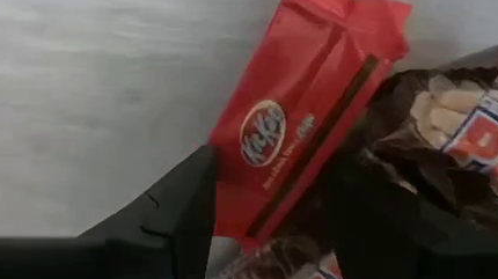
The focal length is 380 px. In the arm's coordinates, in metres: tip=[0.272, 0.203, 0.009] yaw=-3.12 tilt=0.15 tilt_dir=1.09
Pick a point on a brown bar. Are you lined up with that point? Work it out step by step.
Brown bar: at (491, 164)
Spot straight below the gripper: (271, 159)
Error right in the picture ≈ 0.051 m
Error up in the picture ≈ 0.013 m
Picture right, in the arm's axes = (cos(yaw), sin(yaw)) = (cos(-3.12), sin(-3.12)) = (-1.000, -0.022)
Picture up, in the arm's axes = (-sin(yaw), cos(yaw)) = (0.022, -1.000)
Move = error right × picture right + error up × picture up = 0.051 × (-1.000, -0.022) + 0.013 × (0.022, -1.000) = (-0.051, -0.014) m
Goal = tip + move = (0.272, 0.203) + (-0.051, -0.014) = (0.221, 0.189) m
Length of the move = √((-0.051)² + (-0.014)²) = 0.053 m
Lined up (within 0.02 m)? 0.053 ≥ 0.02, so no
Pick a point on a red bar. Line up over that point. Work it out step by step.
Red bar: at (299, 137)
Spot straight below the gripper: (271, 159)
Error right in the picture ≈ 0.007 m
Error up in the picture ≈ 0.012 m
Picture right, in the arm's axes = (cos(yaw), sin(yaw)) = (cos(-3.12), sin(-3.12)) = (-1.000, -0.022)
Picture up, in the arm's axes = (-sin(yaw), cos(yaw)) = (0.022, -1.000)
Move = error right × picture right + error up × picture up = 0.007 × (-1.000, -0.022) + 0.012 × (0.022, -1.000) = (-0.007, -0.012) m
Goal = tip + move = (0.272, 0.203) + (-0.007, -0.012) = (0.265, 0.191) m
Length of the move = √((-0.007)² + (-0.012)²) = 0.014 m
Already lined up (within 0.02 m)? 0.014 < 0.02, so yes
